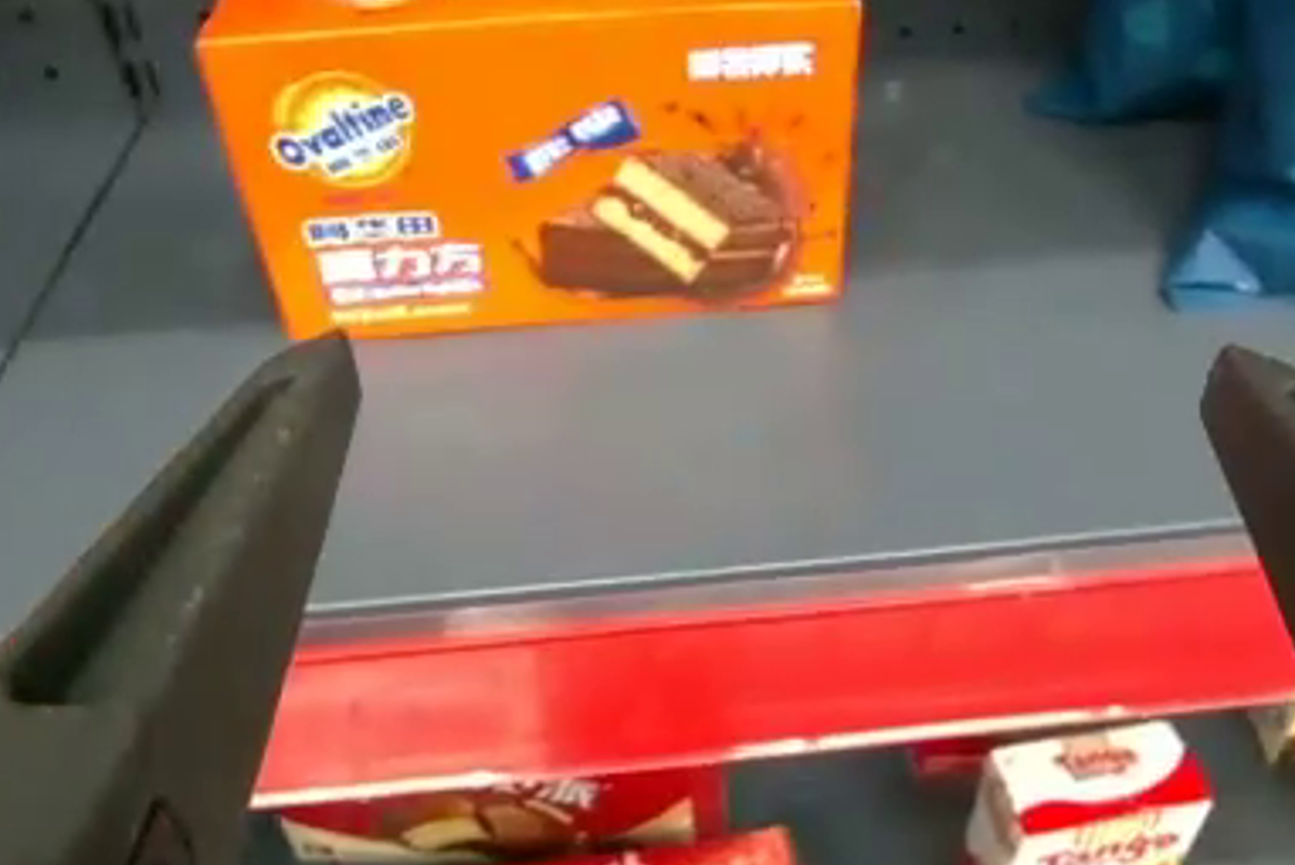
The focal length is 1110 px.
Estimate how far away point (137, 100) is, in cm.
48.4
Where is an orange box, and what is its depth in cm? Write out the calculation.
Position in the image: (537, 140)
Edges: (231, 164), (854, 127)
Size in the image = √((854 − 231)² + (164 − 127)²) = 624 px
Physical size ≈ 18.4 cm
Depth = focal length × physical size / size in the image = 1110 × 18.4 / 624 = 32.7 cm
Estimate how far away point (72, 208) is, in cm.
41.4
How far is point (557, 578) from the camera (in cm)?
28.4
